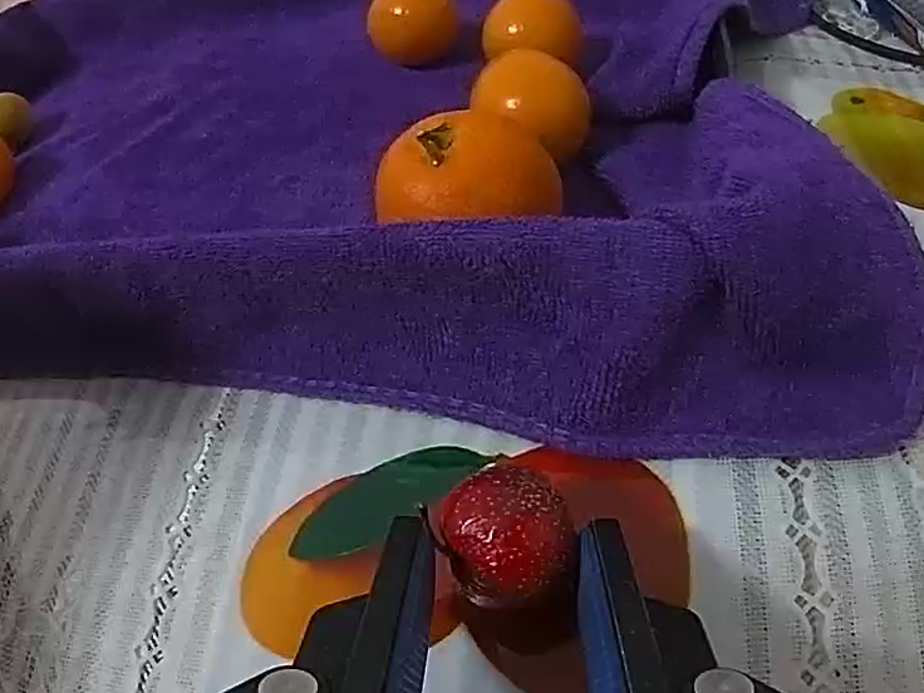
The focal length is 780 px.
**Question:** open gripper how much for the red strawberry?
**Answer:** About 2.0 cm.

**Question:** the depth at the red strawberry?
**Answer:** 11.5 cm or so.

